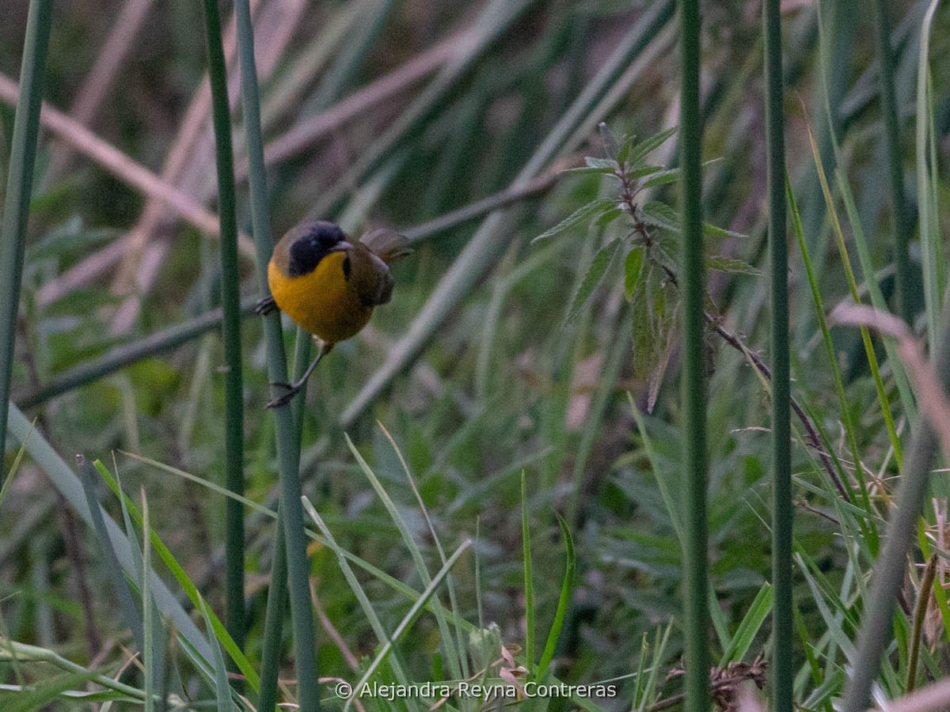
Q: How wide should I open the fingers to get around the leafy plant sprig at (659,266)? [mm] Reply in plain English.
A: I'd say 77 millimeters.
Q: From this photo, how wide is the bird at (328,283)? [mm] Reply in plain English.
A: Close to 59 millimeters.
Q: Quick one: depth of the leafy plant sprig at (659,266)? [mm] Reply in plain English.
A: 601 millimeters or so.
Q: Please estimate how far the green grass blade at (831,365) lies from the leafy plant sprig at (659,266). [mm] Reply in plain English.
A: Roughly 87 millimeters.
